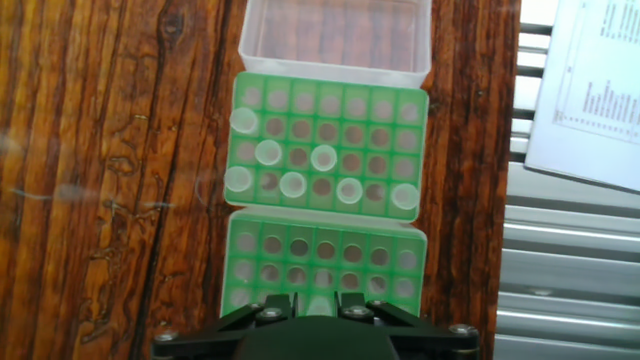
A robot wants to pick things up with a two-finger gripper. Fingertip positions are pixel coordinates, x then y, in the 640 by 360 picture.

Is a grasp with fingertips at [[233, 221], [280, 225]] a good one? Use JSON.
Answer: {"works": false, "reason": "misses"}

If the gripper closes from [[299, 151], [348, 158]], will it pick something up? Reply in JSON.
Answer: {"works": true}

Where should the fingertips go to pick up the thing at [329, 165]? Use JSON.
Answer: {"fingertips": [[304, 187], [343, 131]]}

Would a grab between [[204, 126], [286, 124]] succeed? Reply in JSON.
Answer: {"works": true}

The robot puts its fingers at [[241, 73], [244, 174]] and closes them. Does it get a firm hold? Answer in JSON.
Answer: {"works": true}

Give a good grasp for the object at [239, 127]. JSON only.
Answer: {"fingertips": [[222, 143], [268, 103]]}

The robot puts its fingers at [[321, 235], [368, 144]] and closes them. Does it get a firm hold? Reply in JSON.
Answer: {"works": true}

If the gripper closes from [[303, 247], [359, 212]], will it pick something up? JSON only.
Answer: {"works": false, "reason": "slips"}

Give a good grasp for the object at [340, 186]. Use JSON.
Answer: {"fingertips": [[321, 208], [374, 170]]}

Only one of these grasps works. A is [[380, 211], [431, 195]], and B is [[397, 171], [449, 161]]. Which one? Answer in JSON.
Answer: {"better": "A", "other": "misses"}

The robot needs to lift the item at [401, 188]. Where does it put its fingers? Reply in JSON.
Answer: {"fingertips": [[379, 201], [430, 194]]}

